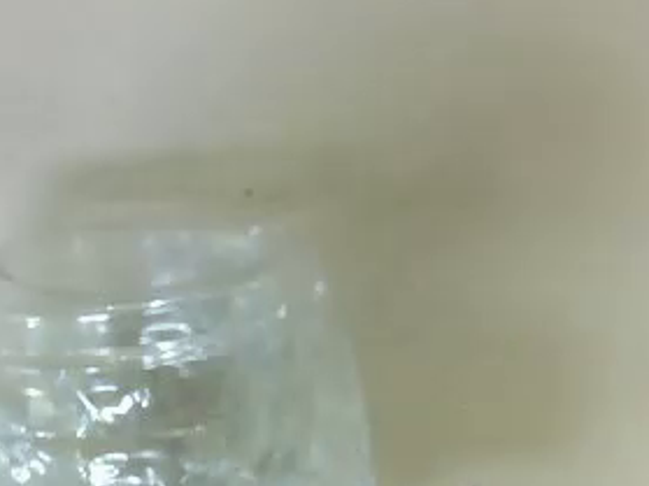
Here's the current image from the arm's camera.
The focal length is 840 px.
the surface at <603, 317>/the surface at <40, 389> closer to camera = the surface at <40, 389>
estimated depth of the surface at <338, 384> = 15 cm
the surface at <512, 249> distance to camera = 16 cm
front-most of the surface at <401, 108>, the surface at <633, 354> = the surface at <401, 108>
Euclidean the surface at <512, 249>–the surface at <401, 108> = 3 cm
